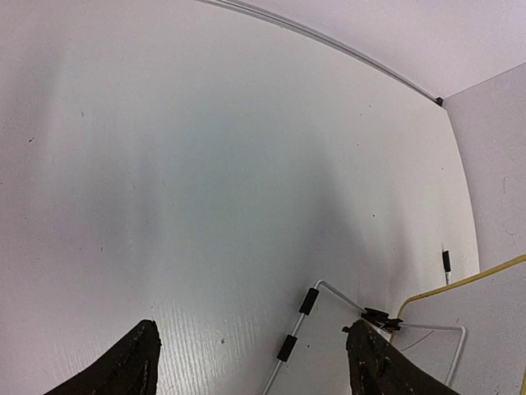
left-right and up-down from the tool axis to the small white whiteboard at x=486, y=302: right: 8.8 in; down: 3.6 in
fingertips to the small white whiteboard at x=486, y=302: 9.9 in
